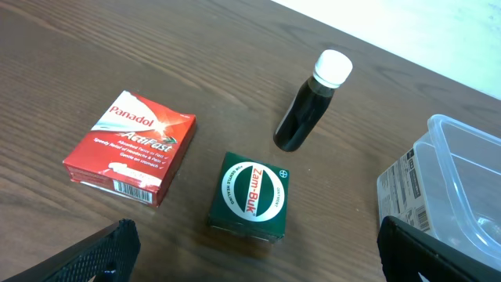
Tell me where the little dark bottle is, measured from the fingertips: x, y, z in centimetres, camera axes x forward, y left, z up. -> [15.0, -5.1, 6.0]
